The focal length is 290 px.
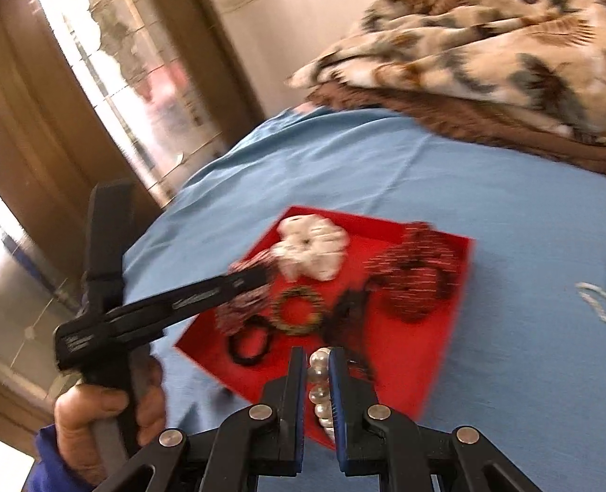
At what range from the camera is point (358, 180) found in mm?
456

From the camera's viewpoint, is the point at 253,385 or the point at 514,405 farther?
the point at 253,385

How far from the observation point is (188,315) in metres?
0.150

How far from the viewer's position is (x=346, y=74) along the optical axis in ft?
1.952

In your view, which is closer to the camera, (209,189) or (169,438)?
(169,438)

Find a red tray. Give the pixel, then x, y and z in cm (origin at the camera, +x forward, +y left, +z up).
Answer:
(413, 368), at (21.9, -9.5, -10.4)

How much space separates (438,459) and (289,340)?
22.7 centimetres

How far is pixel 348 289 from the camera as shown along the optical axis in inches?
10.15

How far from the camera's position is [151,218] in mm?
943

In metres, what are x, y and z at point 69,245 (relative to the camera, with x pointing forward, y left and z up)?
(0.715, 0.760, 0.030)

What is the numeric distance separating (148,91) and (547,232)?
113.7 centimetres

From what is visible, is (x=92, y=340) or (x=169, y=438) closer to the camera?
(x=169, y=438)

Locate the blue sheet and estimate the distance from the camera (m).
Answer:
[530, 425], 0.143 m

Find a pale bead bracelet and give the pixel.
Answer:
[601,305]

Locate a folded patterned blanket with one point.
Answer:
[530, 72]

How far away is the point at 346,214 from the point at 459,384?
8.88 inches

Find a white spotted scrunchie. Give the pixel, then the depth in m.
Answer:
(314, 246), 0.328 m

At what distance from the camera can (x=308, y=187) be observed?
478mm

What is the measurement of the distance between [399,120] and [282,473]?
2.007 feet

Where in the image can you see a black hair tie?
(250, 342)

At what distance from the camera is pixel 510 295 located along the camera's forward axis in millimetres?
235

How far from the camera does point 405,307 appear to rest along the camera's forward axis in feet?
0.809

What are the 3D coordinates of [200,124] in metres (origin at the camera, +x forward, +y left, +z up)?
(1.008, 0.396, 0.480)
